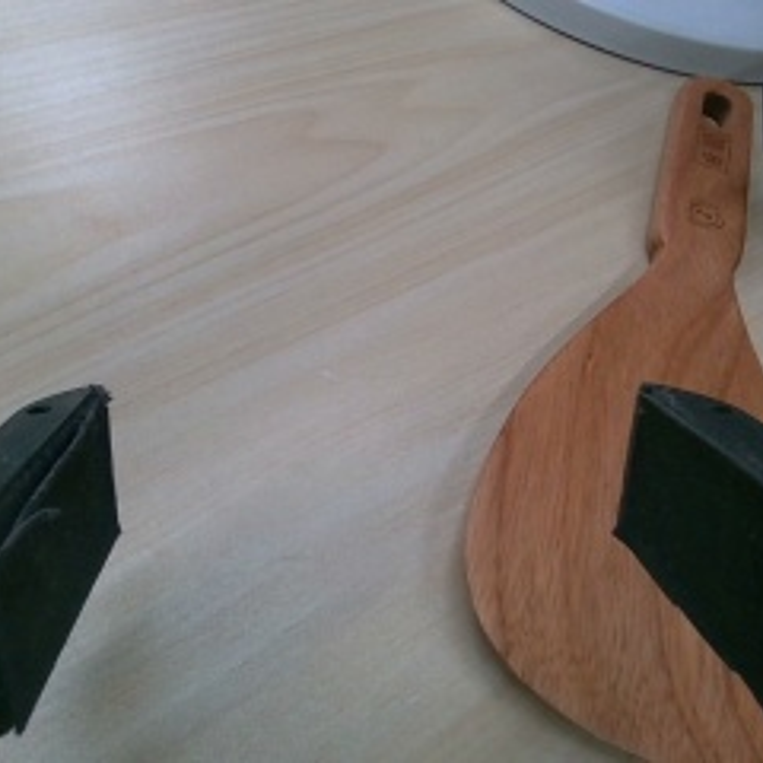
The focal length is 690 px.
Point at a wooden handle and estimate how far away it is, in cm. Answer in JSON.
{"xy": [697, 224], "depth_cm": 19.2}
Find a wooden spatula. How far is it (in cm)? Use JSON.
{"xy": [602, 646], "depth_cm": 12.6}
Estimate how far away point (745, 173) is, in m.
0.209
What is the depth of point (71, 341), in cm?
15.3
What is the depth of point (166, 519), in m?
0.135
